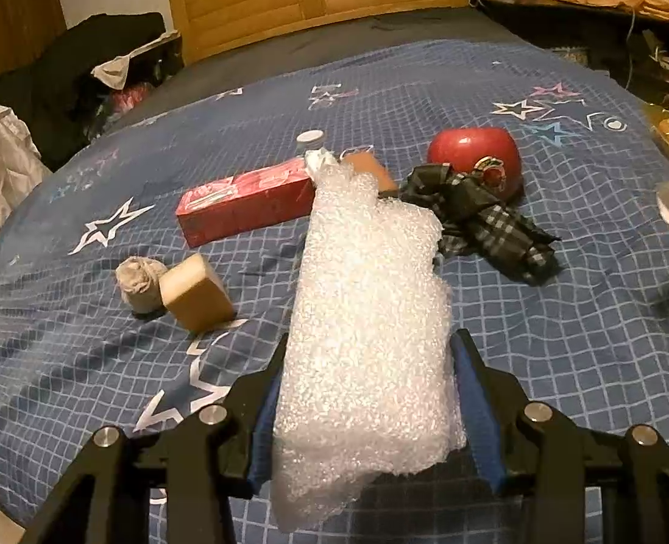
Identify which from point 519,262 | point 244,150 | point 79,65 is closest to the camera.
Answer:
point 519,262

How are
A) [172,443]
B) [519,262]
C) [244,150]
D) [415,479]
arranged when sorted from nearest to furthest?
[172,443]
[415,479]
[519,262]
[244,150]

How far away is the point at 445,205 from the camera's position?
0.845 ft

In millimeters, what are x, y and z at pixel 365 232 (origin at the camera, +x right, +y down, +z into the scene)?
(10, -13, 124)

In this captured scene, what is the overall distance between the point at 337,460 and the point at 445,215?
215mm

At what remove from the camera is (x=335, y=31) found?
1334 mm

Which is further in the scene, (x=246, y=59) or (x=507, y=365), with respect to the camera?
(x=246, y=59)

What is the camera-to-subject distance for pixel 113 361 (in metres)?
0.256

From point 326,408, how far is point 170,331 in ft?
0.740

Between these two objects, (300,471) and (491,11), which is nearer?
(300,471)

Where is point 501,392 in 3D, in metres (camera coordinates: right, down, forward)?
(0.040, 0.030, 0.082)

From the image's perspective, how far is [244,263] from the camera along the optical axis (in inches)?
12.22

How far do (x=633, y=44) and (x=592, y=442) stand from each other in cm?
157.9

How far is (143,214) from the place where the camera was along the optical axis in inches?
17.64

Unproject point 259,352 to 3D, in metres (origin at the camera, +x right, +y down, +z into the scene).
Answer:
(-0.049, 0.052, 0.237)

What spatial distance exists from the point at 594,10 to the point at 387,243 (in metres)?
1.401

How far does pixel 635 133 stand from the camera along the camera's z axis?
1.011ft

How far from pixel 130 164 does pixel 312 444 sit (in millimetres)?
755

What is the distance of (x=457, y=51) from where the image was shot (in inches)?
27.04

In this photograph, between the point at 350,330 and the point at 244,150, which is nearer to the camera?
the point at 350,330

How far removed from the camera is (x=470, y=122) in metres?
0.415

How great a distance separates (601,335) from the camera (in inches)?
6.83

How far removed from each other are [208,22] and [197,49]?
159 mm
